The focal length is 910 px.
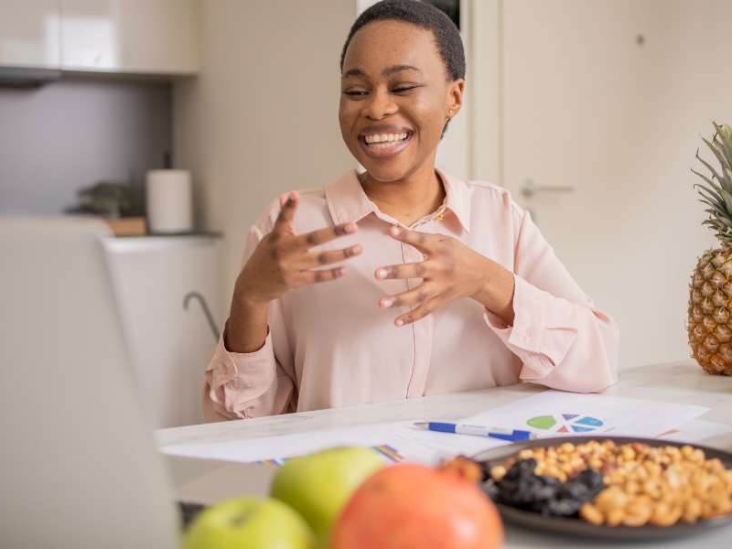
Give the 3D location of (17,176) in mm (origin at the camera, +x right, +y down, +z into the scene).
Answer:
(-1374, -388, 3639)

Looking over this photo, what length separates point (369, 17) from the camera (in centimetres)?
167

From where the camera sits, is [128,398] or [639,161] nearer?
[128,398]

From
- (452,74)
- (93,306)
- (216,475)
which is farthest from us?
(452,74)

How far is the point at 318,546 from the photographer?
2.02 ft

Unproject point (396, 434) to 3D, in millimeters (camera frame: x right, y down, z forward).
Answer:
(42, 218, 1240)

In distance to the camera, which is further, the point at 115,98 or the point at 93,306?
the point at 115,98

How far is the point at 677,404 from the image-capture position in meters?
1.42

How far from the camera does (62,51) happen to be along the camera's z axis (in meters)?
3.41

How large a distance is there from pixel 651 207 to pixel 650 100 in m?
0.43

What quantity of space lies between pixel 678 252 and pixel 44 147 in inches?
103

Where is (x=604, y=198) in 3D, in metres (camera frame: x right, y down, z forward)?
(0.95, -0.30, 3.59)

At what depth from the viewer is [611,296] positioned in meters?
3.60

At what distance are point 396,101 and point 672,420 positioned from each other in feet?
2.39

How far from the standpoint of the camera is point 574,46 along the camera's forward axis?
349 cm

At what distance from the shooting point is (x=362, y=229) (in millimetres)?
1677

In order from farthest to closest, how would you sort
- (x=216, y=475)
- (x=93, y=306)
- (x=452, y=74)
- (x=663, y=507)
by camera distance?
(x=452, y=74)
(x=216, y=475)
(x=663, y=507)
(x=93, y=306)

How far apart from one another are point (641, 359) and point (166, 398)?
1909 mm

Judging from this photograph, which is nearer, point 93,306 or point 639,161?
point 93,306

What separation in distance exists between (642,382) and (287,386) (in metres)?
0.66

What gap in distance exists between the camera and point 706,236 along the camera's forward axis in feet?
12.4

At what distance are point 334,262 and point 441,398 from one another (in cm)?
34

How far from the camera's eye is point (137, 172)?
3872 mm
